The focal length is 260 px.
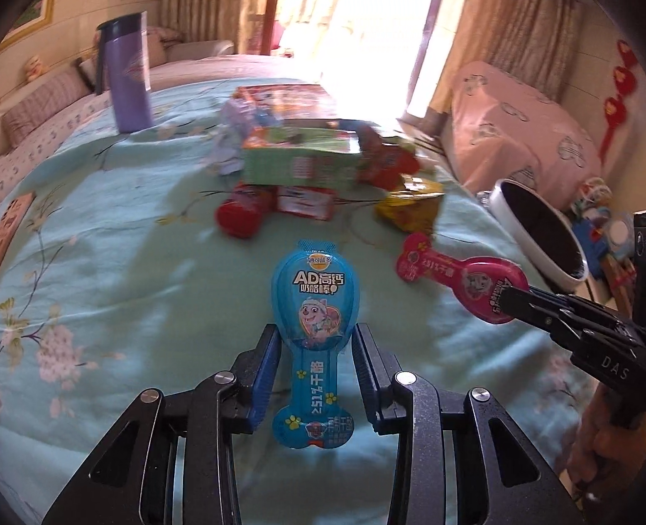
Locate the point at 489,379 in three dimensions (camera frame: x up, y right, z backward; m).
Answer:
(-0.082, 0.119, -0.140)

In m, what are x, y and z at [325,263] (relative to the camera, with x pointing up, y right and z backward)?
(0.000, 0.001, -0.125)

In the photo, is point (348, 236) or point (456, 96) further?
point (456, 96)

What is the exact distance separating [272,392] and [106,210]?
22.7 cm

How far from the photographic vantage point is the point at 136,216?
0.18 meters

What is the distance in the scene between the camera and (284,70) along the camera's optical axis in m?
1.18

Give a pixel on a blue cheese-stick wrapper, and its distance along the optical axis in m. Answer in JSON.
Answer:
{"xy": [314, 320], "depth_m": 0.113}

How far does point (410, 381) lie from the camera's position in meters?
0.07

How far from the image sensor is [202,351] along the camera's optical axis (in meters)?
0.13

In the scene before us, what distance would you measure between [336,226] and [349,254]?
0.03 metres

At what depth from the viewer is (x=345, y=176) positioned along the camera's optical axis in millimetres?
181

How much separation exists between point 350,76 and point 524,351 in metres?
3.56

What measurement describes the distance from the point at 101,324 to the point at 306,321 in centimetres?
14.1

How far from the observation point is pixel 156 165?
0.23 meters

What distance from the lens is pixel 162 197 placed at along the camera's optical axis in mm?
201

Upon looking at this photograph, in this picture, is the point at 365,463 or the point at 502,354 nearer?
the point at 365,463

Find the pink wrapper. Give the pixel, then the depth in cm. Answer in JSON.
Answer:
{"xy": [463, 278], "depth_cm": 15.8}

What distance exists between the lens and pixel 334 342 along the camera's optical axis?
110mm

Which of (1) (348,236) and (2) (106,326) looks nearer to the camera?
(2) (106,326)
